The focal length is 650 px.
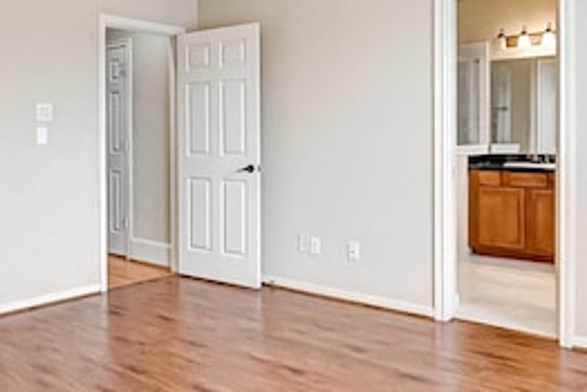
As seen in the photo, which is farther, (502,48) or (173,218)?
(502,48)

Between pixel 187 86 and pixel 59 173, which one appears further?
pixel 187 86

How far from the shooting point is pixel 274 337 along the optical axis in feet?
13.1

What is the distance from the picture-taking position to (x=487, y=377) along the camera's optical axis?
3.54 metres

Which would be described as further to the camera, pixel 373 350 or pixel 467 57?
pixel 467 57

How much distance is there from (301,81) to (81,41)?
1.69 metres

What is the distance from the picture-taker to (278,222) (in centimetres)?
518

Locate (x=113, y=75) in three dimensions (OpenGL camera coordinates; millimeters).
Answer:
(-1795, 1204, -6134)

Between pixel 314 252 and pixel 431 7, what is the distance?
6.26 ft

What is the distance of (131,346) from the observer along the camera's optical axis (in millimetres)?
3673

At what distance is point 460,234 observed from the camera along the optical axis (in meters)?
6.79

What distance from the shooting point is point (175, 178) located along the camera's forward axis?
5578 mm

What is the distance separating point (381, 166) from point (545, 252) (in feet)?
8.06

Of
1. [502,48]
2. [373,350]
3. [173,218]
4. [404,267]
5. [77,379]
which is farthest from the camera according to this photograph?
[502,48]

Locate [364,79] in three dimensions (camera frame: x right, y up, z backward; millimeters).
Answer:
(460, 829, -4674)

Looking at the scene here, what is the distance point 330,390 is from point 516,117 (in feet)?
16.7

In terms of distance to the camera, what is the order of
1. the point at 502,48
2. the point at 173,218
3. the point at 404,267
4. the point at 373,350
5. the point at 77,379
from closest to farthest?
the point at 77,379, the point at 373,350, the point at 404,267, the point at 173,218, the point at 502,48

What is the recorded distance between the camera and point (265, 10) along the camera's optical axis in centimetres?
510

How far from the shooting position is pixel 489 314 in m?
4.69

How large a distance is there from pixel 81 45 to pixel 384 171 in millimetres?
2339

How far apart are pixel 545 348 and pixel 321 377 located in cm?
141

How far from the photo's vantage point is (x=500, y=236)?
6612mm

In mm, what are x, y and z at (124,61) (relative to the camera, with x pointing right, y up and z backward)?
(-1640, 1304, -5986)
